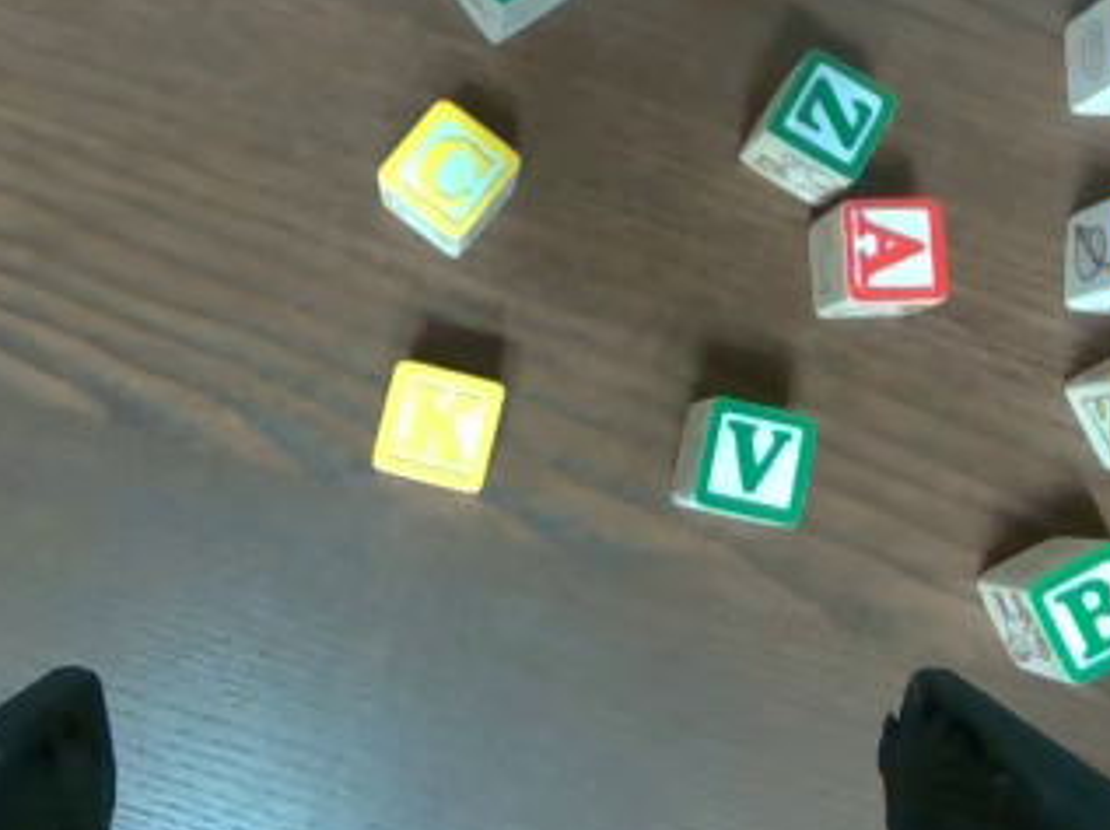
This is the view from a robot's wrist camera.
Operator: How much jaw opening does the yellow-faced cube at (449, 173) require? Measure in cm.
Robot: 3
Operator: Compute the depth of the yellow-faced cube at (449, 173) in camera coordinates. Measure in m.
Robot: 0.32
